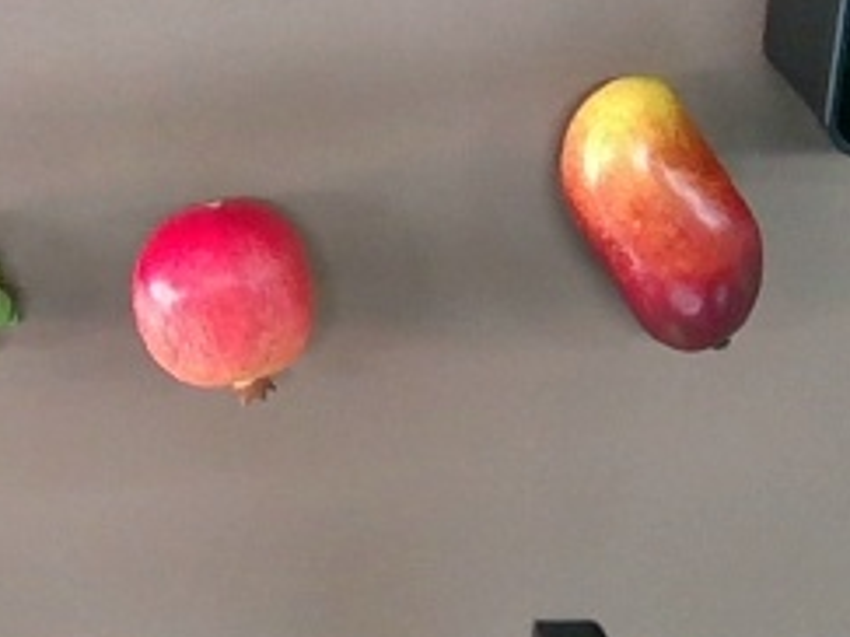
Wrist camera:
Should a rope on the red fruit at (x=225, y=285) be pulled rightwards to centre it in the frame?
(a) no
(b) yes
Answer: b
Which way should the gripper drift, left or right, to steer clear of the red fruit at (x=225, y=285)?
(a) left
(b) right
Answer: b
